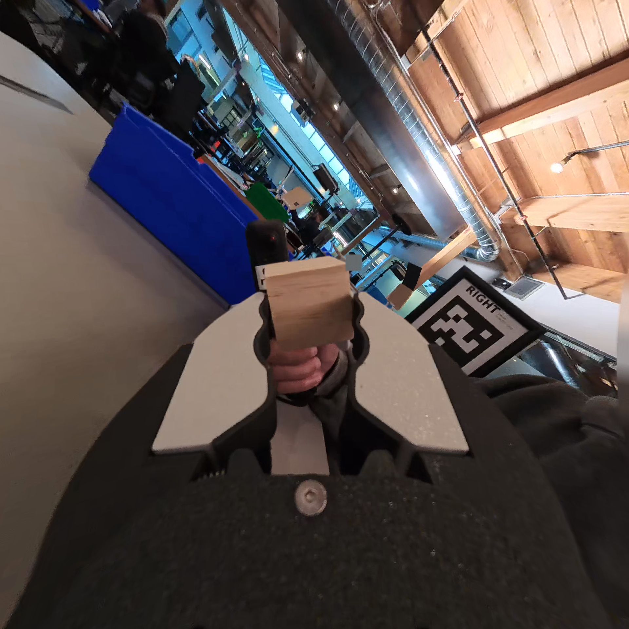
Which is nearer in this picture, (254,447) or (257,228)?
(254,447)

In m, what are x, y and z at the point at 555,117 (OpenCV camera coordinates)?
(2.153, -1.758, 2.355)

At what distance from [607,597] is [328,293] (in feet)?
1.103

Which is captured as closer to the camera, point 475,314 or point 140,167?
point 140,167

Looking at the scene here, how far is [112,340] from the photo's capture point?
0.658ft

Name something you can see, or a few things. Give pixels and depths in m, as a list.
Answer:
- black-and-white marker plate [469, 323]: 0.705 m
- glossy blue bin [170, 211]: 0.352 m
- white table [51, 272]: 0.201 m

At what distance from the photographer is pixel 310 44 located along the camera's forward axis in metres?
3.394

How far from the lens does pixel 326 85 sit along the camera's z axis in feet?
16.182

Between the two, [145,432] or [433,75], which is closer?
[145,432]

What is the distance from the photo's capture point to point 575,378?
12.203 ft

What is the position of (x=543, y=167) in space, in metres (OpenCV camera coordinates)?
(2.758, -1.774, 3.186)

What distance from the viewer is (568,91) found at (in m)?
2.282

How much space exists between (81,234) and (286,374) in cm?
24.2

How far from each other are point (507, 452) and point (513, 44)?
4007 mm

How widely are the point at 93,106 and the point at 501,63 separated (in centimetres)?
435.4

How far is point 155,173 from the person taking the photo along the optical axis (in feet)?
1.103

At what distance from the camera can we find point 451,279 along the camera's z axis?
0.744 m

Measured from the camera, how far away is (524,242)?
411.4cm
